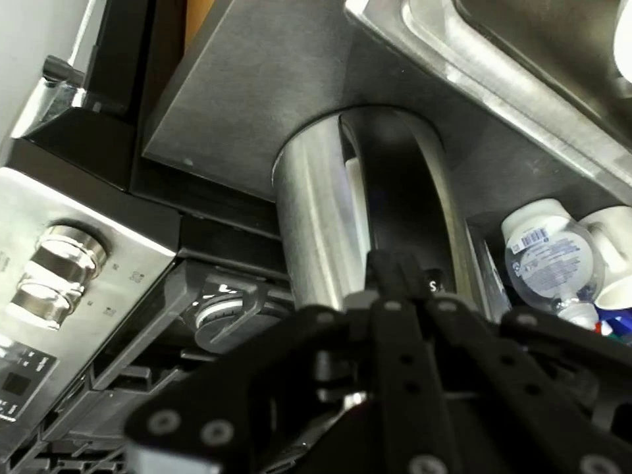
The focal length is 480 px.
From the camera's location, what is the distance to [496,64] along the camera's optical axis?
354 millimetres

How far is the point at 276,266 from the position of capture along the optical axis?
43.3 cm

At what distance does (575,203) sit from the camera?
520 mm

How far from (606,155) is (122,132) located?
17.29 inches

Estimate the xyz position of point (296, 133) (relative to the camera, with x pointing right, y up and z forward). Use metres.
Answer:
(-0.016, 0.085, 0.395)

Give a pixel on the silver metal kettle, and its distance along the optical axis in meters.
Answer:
(311, 210), 0.368 meters

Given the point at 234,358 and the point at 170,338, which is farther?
the point at 170,338

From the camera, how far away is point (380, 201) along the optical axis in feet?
0.81

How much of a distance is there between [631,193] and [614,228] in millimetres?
39

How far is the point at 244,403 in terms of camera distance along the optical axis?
0.298 ft

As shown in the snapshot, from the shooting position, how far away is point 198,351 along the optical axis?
1.647 ft

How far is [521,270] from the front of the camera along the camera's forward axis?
1.653 feet

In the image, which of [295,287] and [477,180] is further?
[477,180]

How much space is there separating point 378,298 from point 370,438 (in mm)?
53

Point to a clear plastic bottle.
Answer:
(550, 261)

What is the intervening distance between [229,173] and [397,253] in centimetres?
28.3

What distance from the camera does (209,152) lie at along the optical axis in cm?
39.9

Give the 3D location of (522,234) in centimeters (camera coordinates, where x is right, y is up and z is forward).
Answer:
(21.4, 0.2, 50.5)
